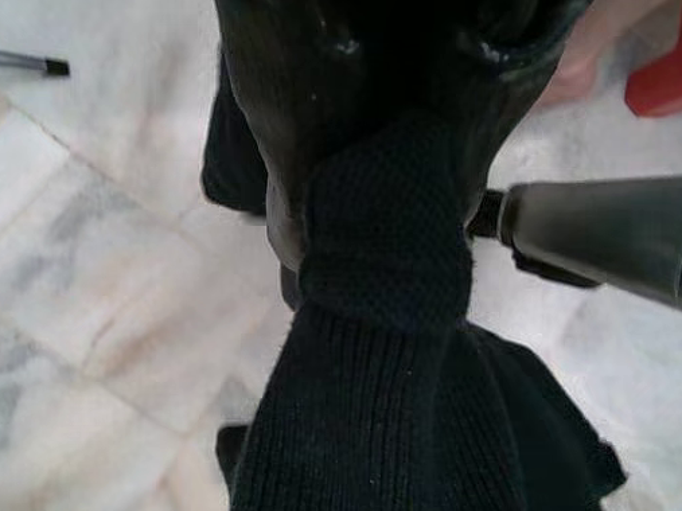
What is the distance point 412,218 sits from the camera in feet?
0.19

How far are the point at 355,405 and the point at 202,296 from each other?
766 millimetres

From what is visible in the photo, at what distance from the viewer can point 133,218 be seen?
2.578 feet

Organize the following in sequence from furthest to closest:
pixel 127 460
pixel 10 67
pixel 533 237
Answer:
pixel 127 460
pixel 10 67
pixel 533 237

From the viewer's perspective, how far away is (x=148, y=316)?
2.613 feet

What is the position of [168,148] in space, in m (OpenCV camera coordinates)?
(-0.251, -0.155, 0.781)

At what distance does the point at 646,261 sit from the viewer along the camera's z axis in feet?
1.02

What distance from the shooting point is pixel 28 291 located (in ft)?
2.59

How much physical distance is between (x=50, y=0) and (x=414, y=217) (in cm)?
89.8

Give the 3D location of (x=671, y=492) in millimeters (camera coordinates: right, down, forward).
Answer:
(508, 365, 816)

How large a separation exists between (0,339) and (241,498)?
897 millimetres

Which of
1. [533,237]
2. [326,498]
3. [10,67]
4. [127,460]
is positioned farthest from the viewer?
[127,460]

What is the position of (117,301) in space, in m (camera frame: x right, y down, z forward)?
(-0.336, 0.070, 0.793)

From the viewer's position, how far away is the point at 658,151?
0.80 meters

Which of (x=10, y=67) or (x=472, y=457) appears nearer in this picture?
(x=472, y=457)

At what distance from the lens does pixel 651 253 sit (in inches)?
12.09

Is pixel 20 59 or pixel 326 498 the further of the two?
pixel 20 59

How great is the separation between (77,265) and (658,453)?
0.92 m

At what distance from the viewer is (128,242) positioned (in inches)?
31.02

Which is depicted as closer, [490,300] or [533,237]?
[533,237]

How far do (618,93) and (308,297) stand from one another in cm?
85.0

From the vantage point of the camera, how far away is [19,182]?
0.78m

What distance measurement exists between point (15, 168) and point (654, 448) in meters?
1.04
